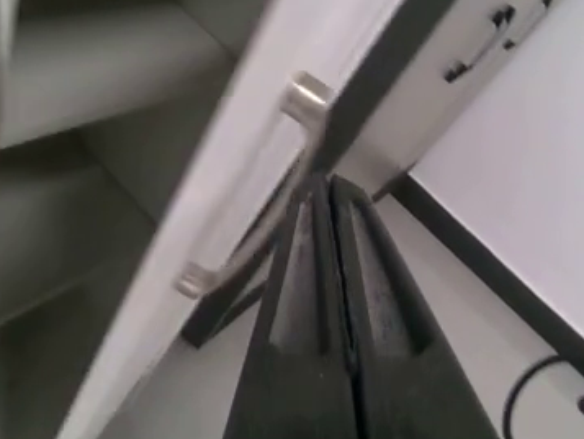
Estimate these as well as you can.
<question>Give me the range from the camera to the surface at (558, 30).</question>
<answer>0.995 m.</answer>
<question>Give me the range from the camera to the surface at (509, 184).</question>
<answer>1.135 m.</answer>
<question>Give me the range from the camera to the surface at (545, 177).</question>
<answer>1.099 m.</answer>
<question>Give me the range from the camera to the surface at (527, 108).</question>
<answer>1.069 m.</answer>
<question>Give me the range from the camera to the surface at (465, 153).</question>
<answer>1.154 m.</answer>
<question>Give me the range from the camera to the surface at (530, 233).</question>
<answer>1.146 m.</answer>
